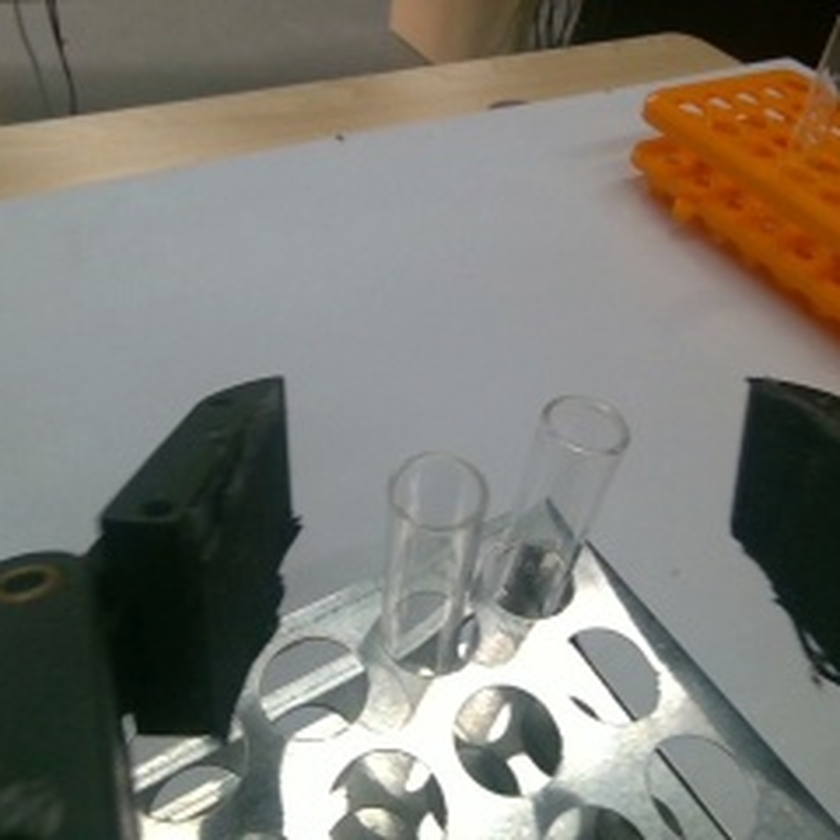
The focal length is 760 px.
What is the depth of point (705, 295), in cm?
35.4
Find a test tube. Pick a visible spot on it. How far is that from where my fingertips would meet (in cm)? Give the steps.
Where the fingertips would meet: pixel (505, 433), depth ~ 11.2 cm
Test tube: pixel (579, 446), depth ~ 12.9 cm
Ahead = object depth - fingertip depth = 12.9 - 11.2 = 1.7 cm
Right of the fingertips ~ 1.4 cm
Down from the fingertips ~ 0.2 cm
Straight-line distance = sqrt(ahead**2 + right**2 + down**2) = sqrt(1.7**2 + 1.4**2 + 0.2**2) = 2.2 cm
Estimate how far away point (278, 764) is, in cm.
11.9
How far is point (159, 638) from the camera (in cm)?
7.3
